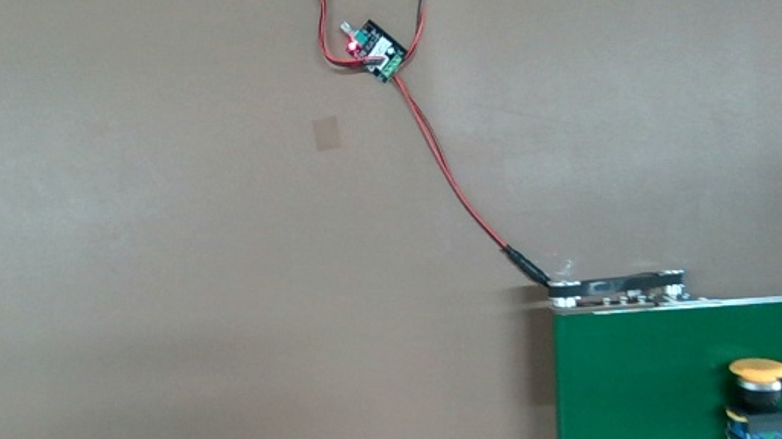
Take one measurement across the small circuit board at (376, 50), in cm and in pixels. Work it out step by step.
Real size ≈ 6.5 cm
Endpoints: (344, 23), (397, 68)
Apparent size = sqrt((397 - 344)^2 + (68 - 23)^2) = 70 px
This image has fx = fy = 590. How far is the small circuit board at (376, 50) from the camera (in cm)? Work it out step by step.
Distance = focal length * real size / apparent size = 590 * 6.5 / 70 = 54.8 cm
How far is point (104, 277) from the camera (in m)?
0.60
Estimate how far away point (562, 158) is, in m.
0.54
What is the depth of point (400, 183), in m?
0.56
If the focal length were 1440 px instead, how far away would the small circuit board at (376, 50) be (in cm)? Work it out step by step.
Distance = focal length * real size / apparent size = 1440 * 6.5 / 70 = 133.7 cm
